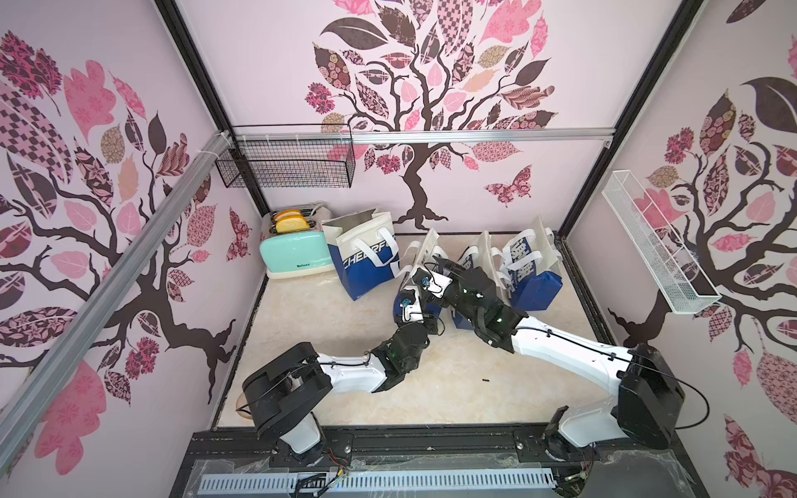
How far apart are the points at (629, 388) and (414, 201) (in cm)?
90.3
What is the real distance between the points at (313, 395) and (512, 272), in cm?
72.6
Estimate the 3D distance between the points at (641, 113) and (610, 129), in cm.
8.4
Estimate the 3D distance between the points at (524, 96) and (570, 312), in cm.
69.3
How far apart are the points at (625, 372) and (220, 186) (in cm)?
102.1
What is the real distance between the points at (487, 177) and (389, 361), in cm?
75.1
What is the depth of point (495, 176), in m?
1.082
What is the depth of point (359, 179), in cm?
107.6
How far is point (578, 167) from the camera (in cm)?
105.6
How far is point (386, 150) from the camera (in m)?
1.004
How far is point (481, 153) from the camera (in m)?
1.019
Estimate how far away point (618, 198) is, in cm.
94.1
